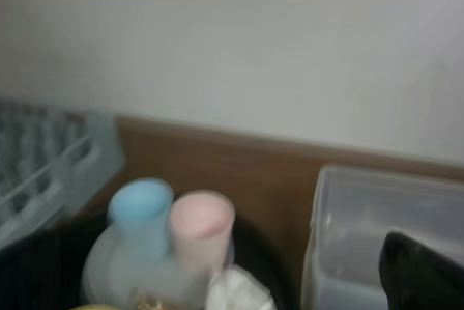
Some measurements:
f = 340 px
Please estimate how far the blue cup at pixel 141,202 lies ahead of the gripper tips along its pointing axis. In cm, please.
To be level with the blue cup at pixel 141,202, the gripper must still advance 30.0 cm.
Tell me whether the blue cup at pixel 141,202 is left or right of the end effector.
Relative to the end effector, the blue cup at pixel 141,202 falls on the left.
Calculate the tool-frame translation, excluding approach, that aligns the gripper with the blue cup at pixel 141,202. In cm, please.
Aligning the claw with the blue cup at pixel 141,202 in the gripper's frame takes 10.6 cm left and 21.6 cm down.
